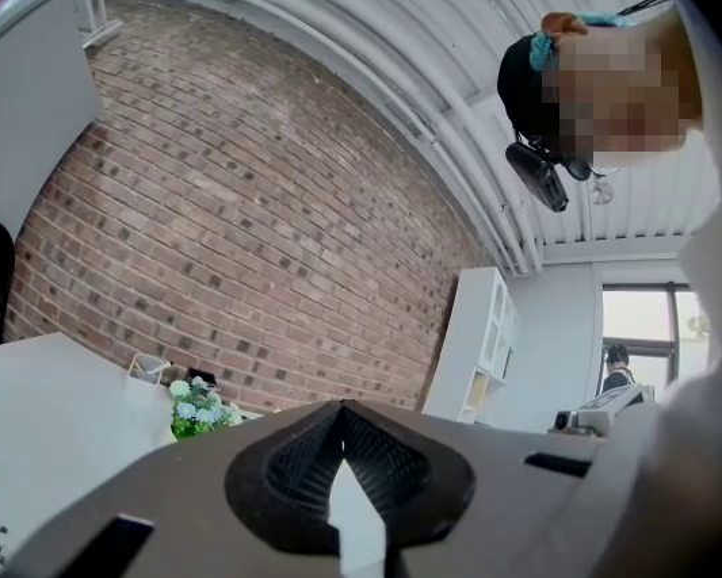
Query: Compute the depth of the brick wall at (251, 215) in camera coordinates. Report lengths in mm. Reply in plain English.
Result: The camera is 435 millimetres from the brick wall at (251, 215).
Query: What distance is the spot at pixel (358, 180) from the camera at (mm)? Reply in plain English.
Result: I'd estimate 642 millimetres.
Query: distance camera the spot at pixel (324, 347)
Report lengths in mm. Reply in plain English.
Result: Looks like 567 millimetres.
Query: Is the spot at pixel (332, 386) more distant from the camera than 800 millimetres? True or false?
Result: false
Query: Roughly how far is the spot at pixel (324, 347) from the brick wall at (251, 215) in the actual scene (mm)? Reply in plain English.
Result: Roughly 404 millimetres.
